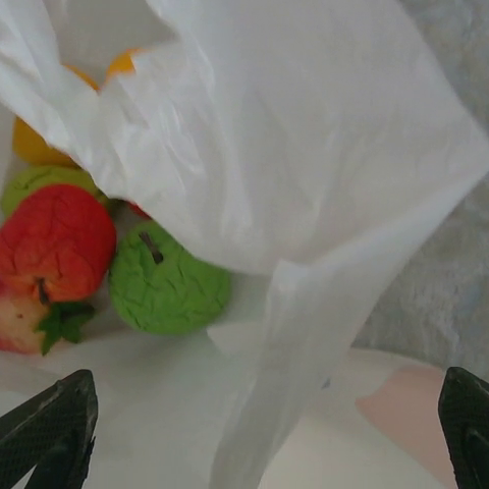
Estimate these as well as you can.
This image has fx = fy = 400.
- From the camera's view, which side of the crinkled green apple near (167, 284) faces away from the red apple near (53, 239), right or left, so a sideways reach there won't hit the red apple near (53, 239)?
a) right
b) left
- a)
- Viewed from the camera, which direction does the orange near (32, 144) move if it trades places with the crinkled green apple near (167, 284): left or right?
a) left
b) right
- b)
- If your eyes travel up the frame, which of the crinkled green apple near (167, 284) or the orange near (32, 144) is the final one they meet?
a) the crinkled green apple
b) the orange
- b)
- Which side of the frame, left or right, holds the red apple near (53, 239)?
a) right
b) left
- b)
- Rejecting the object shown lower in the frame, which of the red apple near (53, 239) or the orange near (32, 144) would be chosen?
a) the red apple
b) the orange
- b)
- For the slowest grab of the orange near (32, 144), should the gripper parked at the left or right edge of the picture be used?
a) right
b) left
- a)
